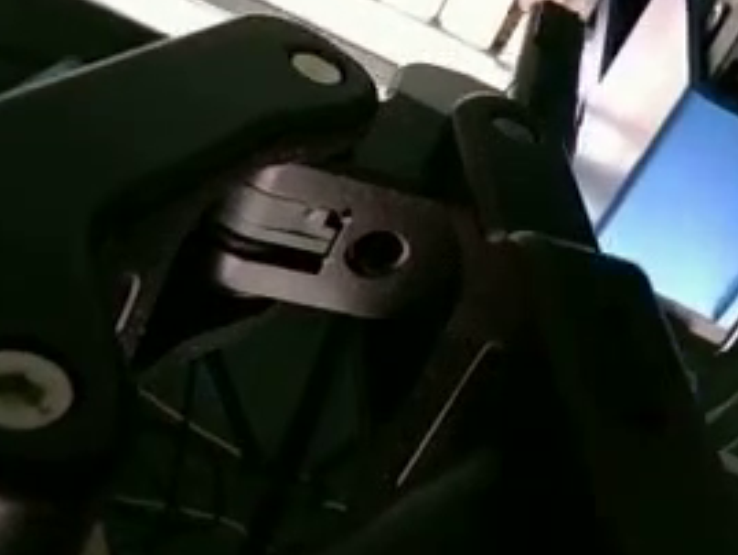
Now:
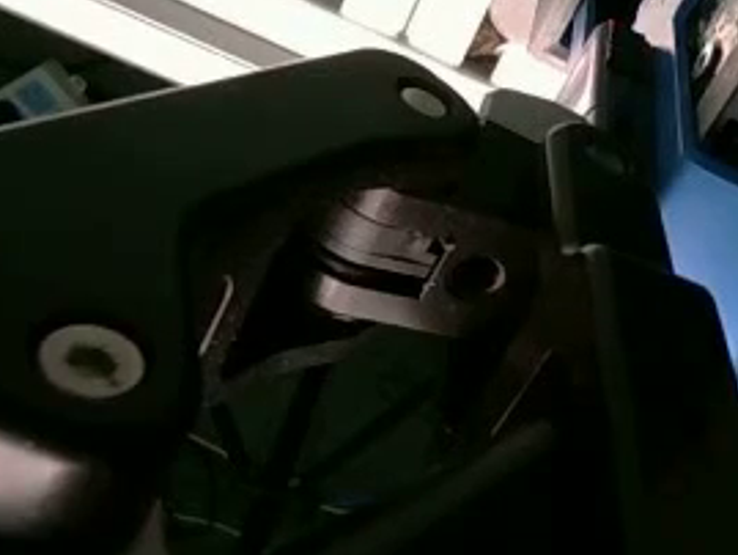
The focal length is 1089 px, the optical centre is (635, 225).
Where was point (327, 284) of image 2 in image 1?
moved
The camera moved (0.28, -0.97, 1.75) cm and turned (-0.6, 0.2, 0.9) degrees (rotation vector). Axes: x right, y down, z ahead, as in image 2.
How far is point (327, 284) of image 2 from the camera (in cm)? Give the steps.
Same point in image 1: it moved, so can't triangulate
Estimated depth ≈ 10.8 cm
